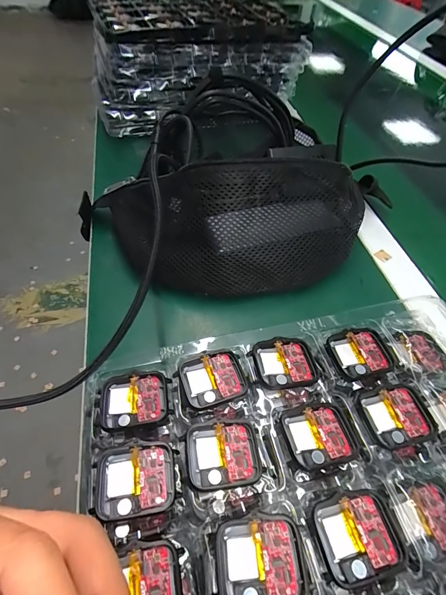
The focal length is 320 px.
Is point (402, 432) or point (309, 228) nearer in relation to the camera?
point (402, 432)

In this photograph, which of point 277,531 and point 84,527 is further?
point 277,531

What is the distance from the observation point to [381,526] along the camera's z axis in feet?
0.57

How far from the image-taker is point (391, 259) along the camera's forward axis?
0.35 m

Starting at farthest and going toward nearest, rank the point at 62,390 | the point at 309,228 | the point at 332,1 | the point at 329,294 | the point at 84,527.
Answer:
the point at 332,1 > the point at 329,294 > the point at 309,228 > the point at 62,390 > the point at 84,527

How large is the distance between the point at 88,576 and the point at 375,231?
1.244ft

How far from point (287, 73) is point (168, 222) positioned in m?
0.35

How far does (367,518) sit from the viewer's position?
17.6 cm

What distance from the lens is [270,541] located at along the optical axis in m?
0.17

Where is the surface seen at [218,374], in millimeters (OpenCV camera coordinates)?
(-3, 54, 224)

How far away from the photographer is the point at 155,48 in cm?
40.5

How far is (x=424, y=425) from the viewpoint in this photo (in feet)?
0.68

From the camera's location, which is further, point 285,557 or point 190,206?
point 190,206

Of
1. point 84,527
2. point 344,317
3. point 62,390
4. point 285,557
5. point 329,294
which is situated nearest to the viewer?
point 84,527

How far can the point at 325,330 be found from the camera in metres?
0.25

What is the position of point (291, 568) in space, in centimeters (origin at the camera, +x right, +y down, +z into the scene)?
(3.4, 13.4, 15.8)

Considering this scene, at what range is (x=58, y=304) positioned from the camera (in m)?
1.12

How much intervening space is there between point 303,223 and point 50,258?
1180mm

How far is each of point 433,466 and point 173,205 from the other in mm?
273

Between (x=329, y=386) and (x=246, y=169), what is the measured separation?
0.18 metres

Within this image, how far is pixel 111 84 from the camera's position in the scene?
1.415 ft

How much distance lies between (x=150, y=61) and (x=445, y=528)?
1.787 ft

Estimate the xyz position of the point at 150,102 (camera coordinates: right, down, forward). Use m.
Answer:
(-0.103, -0.277, 0.451)
